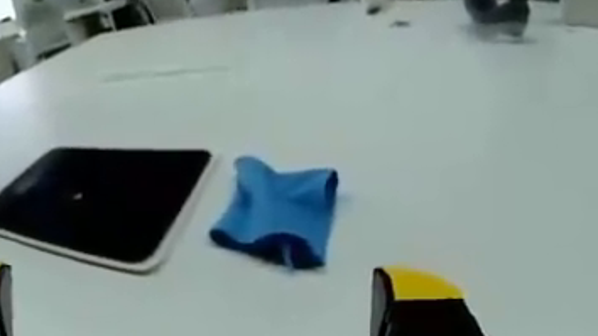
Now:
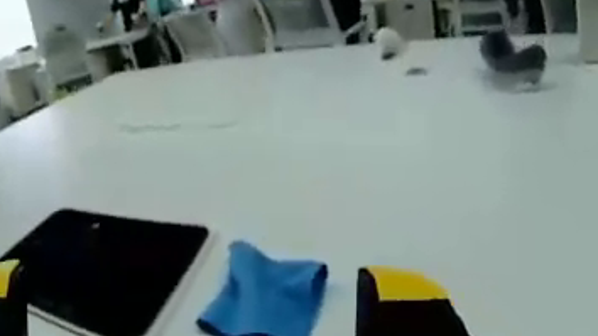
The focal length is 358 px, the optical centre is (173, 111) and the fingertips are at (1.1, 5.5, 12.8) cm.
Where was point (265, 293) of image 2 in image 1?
[276, 202]
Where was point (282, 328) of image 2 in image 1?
[302, 228]
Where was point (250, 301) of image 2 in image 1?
[263, 208]
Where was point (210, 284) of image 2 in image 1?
[218, 199]
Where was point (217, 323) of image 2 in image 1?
[230, 231]
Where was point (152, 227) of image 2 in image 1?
[152, 155]
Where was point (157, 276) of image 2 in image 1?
[161, 200]
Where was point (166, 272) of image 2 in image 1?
[169, 196]
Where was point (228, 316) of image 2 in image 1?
[242, 225]
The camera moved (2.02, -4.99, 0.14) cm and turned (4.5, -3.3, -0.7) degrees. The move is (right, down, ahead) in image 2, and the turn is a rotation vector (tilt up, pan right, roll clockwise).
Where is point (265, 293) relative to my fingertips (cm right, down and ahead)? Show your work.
In image 1: (276, 202)
Lens distortion: too large to triangulate
Depth ≈ 23.6 cm
Right of the camera ≈ 6.8 cm
Down from the camera ≈ 13.6 cm
From the fingertips = (right, down, depth) − fingertips = (6.8, 13.6, 23.6) − (1.1, 5.5, 12.8) = (5.7, 8.1, 10.8) cm
Would closing now pinch that exact spot? no
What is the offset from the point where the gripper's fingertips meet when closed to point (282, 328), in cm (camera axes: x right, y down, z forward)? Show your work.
In image 1: (302, 228)
Lens distortion: too large to triangulate
Depth ≈ 20.1 cm
Right of the camera ≈ 7.4 cm
Down from the camera ≈ 14.6 cm
From the fingertips = (right, down, depth) − fingertips = (7.4, 14.6, 20.1) − (1.1, 5.5, 12.8) = (6.3, 9.1, 7.3) cm
Would closing now pinch that exact spot? no
